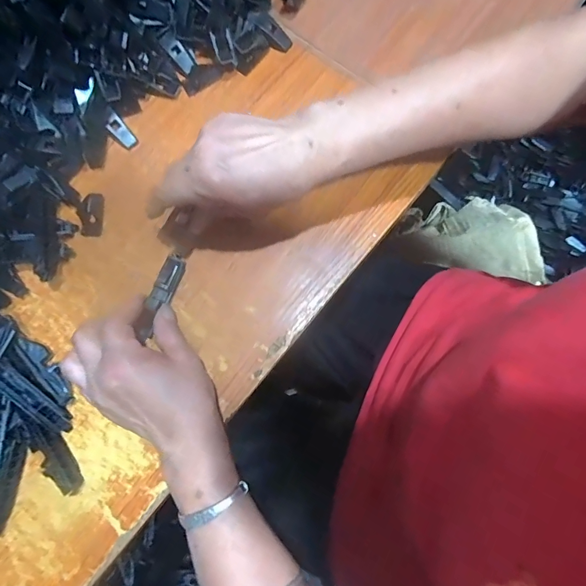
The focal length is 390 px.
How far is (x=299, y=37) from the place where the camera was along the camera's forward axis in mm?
408

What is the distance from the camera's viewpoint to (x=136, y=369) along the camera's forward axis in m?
0.278

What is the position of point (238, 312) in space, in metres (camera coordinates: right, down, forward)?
(-0.050, 0.018, 0.353)

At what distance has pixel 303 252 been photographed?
0.361m

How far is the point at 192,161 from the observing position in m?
0.278

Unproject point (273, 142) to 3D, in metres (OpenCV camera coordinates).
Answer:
(-0.014, -0.107, 0.277)

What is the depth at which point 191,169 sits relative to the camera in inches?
10.87

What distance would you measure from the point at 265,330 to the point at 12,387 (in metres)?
0.212

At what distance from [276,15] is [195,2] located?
0.084 meters

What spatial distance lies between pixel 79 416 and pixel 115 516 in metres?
0.087

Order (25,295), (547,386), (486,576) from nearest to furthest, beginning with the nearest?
(486,576), (547,386), (25,295)

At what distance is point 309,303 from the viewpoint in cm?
34.9

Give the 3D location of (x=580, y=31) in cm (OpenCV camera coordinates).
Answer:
(19.0, -17.3, 25.7)

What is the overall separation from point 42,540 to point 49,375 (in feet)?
0.438

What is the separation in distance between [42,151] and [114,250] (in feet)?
0.397

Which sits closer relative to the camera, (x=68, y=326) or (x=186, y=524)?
(x=186, y=524)

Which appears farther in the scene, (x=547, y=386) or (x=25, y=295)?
(x=25, y=295)

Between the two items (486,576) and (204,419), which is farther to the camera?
(204,419)

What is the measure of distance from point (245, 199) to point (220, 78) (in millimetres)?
200

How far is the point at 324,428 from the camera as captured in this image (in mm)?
474

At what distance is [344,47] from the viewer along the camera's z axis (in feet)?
1.346

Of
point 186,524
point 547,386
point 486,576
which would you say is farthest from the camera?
point 186,524

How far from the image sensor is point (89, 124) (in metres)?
0.383
